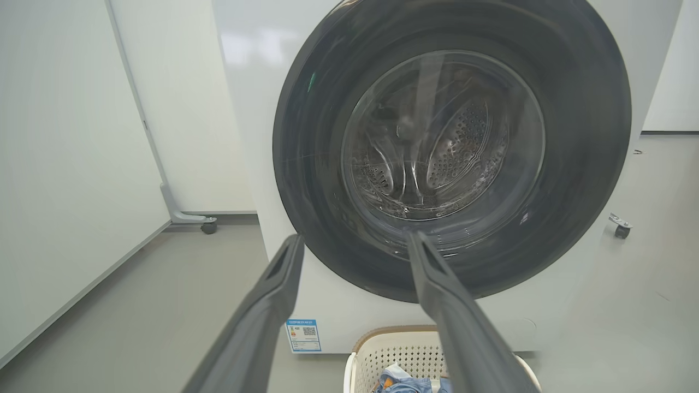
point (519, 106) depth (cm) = 37.2
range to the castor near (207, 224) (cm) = 116.5
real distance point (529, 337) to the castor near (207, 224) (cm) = 118.9
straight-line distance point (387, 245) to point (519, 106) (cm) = 28.8
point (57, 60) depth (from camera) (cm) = 68.3
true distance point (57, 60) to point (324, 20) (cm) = 88.5
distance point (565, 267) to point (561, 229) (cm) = 12.9
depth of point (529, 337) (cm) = 57.0
